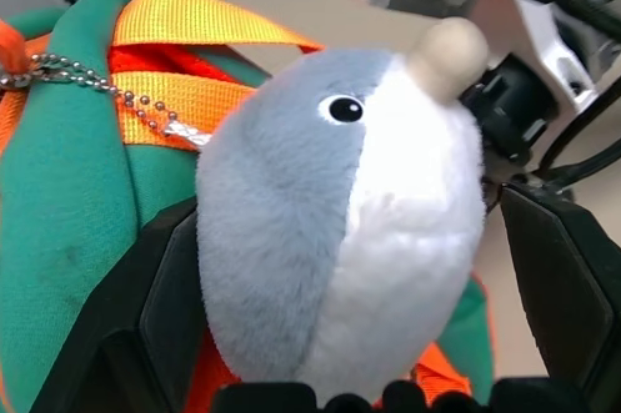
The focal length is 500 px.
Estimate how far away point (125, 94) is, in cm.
12.6
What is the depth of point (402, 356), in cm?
10.0
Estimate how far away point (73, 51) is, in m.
0.13
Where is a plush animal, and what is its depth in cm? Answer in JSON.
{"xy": [335, 233], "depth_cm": 8.8}
